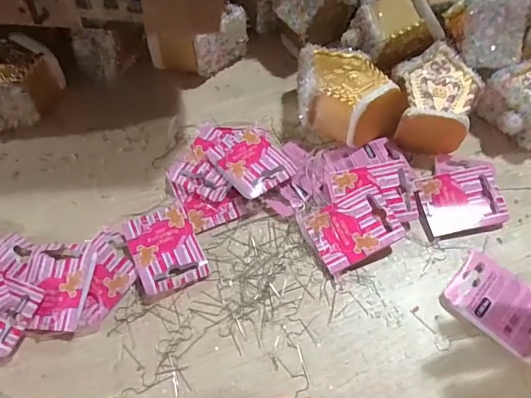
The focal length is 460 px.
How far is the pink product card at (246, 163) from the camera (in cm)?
34.8
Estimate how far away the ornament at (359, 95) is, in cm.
36.3
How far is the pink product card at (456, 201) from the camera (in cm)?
33.8
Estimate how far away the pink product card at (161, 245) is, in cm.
32.0
